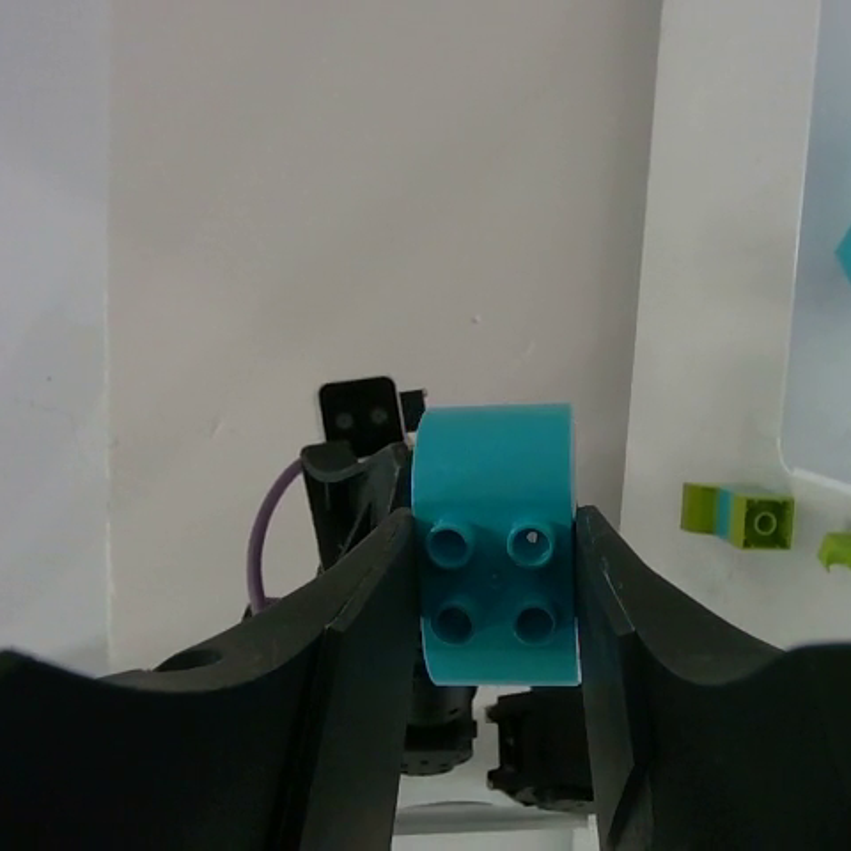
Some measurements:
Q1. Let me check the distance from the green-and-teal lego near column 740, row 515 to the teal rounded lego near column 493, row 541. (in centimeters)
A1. 30.8 cm

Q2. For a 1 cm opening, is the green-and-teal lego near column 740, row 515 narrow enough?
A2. no

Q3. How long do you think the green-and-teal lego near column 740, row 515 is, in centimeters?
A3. 7.1 cm

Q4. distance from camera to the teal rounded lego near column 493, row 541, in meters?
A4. 0.137 m

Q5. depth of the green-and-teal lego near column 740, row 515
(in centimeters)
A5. 41.4 cm

